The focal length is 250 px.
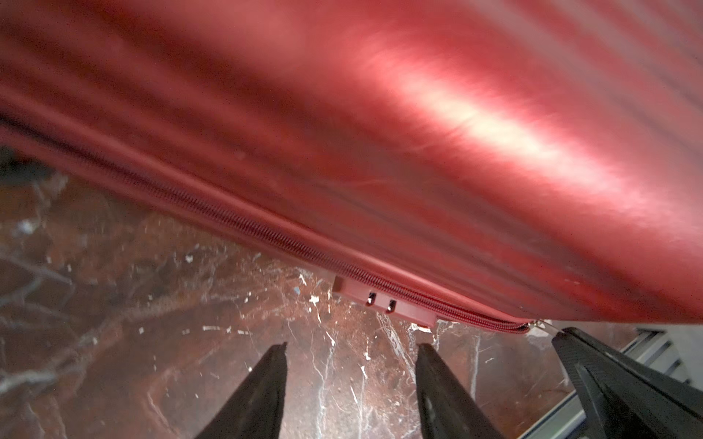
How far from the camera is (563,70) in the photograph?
0.070 meters

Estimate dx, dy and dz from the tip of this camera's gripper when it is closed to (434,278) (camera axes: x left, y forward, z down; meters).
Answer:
(-0.053, 0.059, -0.015)

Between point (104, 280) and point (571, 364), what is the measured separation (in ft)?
1.204

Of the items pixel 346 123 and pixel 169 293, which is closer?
pixel 346 123

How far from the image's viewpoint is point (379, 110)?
70 millimetres

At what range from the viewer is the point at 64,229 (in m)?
0.214

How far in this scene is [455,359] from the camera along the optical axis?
297mm

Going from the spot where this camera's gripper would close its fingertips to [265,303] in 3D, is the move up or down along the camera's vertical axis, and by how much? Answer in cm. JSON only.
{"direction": "down", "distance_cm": 3.0}

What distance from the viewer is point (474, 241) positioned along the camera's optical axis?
106mm

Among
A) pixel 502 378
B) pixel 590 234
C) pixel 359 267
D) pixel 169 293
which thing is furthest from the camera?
pixel 502 378

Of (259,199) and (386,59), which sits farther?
(259,199)

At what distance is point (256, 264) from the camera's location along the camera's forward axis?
255 mm

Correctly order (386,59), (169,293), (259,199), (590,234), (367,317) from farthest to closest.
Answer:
(367,317) > (169,293) > (259,199) > (590,234) > (386,59)

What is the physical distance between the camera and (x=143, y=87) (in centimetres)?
8.5

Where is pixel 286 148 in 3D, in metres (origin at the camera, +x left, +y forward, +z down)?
(0.023, 0.089, -0.024)

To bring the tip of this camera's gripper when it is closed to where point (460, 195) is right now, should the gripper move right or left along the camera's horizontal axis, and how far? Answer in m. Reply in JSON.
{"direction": "right", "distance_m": 0.038}

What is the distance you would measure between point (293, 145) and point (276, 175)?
0.070 feet

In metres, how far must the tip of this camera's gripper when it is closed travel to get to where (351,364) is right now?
0.188

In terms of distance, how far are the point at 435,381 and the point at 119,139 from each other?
0.161 metres

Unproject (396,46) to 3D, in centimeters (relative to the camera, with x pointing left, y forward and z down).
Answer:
(-1.2, 6.3, -4.1)

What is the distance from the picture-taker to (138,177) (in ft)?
0.430

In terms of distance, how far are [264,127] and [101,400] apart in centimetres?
25.7

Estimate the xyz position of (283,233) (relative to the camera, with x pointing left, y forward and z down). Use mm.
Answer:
(40, 147, 9)

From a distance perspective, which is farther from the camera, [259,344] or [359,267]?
[259,344]

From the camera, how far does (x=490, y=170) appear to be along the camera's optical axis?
76 mm

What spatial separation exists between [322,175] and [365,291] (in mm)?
117
